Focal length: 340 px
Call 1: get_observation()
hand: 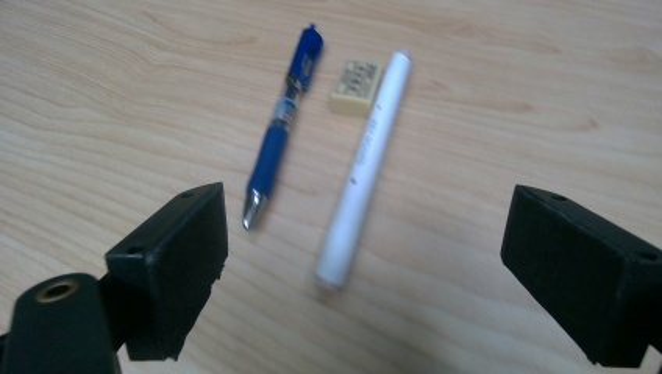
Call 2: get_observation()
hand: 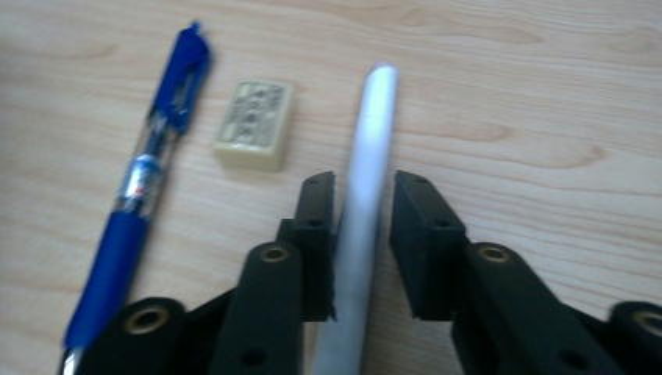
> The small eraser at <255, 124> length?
approximately 3.3 cm
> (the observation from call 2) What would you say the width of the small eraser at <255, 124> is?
approximately 2.2 cm
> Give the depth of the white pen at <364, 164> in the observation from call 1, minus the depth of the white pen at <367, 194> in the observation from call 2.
6.0 cm
